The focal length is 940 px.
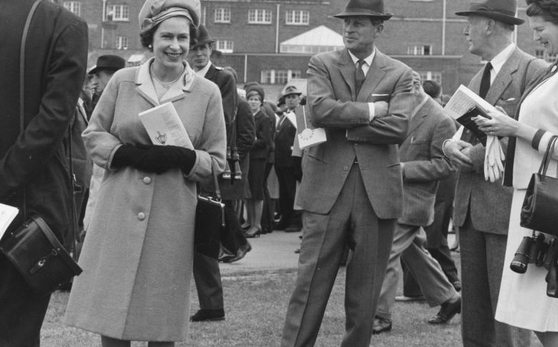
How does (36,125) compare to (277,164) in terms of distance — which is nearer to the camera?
(36,125)

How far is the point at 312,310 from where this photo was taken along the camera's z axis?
5951 mm

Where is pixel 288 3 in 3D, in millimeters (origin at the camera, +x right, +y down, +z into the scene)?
(738, -13108, 71987)

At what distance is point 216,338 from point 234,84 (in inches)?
99.4

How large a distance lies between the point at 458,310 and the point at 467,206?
3.12m

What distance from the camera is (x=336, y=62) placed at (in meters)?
6.23

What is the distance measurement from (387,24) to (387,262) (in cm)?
6022

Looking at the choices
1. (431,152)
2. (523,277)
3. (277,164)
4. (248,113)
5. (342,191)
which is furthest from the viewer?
(277,164)

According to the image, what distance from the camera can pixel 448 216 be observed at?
34.1ft

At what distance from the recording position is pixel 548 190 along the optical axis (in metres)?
4.60

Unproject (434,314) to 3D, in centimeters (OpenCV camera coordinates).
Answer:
(151, 137, 911)

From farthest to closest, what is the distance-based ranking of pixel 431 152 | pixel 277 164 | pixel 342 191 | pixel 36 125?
1. pixel 277 164
2. pixel 431 152
3. pixel 342 191
4. pixel 36 125

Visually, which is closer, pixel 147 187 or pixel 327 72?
pixel 147 187

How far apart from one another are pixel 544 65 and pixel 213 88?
2.07 metres

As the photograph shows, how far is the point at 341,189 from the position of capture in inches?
235

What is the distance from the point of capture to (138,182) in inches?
198

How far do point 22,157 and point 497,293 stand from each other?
9.71 feet

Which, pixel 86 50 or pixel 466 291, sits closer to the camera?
pixel 86 50

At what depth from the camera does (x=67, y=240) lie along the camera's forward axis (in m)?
4.37

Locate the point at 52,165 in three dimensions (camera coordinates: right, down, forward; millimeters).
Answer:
(-1017, -35, 4210)

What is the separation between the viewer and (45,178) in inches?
165

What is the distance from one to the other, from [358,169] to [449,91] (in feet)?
194

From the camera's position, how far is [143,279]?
4987 millimetres
